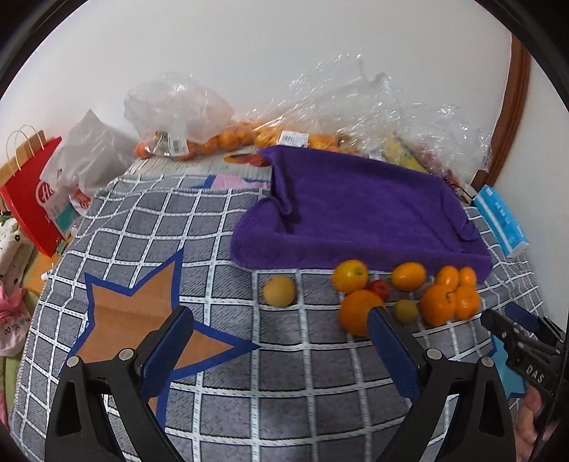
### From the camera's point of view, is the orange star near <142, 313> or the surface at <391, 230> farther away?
surface at <391, 230>

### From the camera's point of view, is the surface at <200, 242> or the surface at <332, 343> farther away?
surface at <200, 242>

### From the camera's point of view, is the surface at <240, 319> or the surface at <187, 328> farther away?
surface at <240, 319>

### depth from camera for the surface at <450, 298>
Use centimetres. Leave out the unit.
16.3

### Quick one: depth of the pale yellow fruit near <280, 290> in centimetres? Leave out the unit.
18.1

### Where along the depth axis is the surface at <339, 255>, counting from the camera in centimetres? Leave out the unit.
20.3

